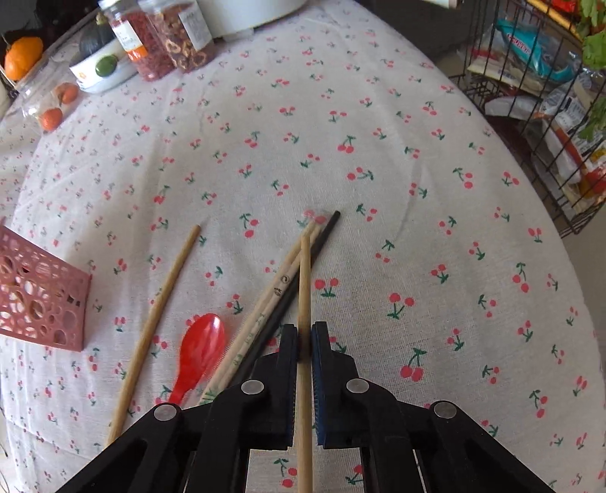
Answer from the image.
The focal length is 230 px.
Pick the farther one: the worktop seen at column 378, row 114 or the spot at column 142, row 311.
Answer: The worktop seen at column 378, row 114
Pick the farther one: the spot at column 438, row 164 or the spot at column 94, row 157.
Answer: The spot at column 94, row 157
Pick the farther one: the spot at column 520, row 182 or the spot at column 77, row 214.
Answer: The spot at column 77, row 214
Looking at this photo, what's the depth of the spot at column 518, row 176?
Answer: 16.1 centimeters
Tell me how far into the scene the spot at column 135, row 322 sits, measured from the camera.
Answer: 16.6 centimeters
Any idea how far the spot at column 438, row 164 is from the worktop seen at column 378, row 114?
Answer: 6.5 centimeters
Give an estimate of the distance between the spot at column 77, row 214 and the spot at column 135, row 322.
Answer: 15.3 centimeters
